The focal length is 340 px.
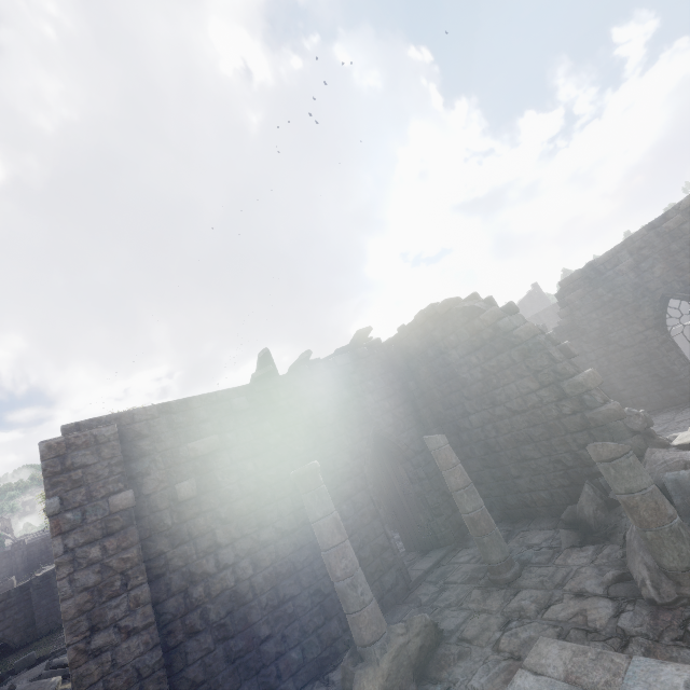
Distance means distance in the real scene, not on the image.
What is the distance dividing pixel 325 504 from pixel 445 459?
3.32 m

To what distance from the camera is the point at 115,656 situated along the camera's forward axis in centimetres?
609

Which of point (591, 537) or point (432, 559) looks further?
point (432, 559)

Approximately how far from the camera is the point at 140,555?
6.83 metres

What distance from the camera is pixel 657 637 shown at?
179 inches

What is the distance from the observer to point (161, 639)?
6.69 m

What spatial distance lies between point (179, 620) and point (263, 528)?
2.25 m

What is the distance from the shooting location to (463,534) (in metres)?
10.8

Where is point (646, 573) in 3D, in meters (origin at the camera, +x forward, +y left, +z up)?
(5.30, -4.63, -3.50)

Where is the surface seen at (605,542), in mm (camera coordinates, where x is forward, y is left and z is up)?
(7156, -5401, -4104)

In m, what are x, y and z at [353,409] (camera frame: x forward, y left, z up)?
(11.18, -0.26, -2.08)

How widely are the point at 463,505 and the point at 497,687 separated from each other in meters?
3.25

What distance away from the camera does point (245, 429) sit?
30.5ft

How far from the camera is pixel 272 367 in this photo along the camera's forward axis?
1017cm

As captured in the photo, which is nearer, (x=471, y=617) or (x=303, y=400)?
(x=471, y=617)

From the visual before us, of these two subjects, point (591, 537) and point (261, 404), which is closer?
point (591, 537)

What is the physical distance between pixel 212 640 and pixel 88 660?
83.4 inches

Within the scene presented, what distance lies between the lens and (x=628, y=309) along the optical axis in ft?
49.0

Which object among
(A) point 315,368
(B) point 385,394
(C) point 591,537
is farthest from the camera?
(B) point 385,394

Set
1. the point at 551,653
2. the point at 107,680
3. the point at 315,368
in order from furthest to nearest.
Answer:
the point at 315,368, the point at 107,680, the point at 551,653

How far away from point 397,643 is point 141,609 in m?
4.76

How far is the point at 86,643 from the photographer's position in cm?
600

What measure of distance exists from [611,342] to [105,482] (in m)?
19.3
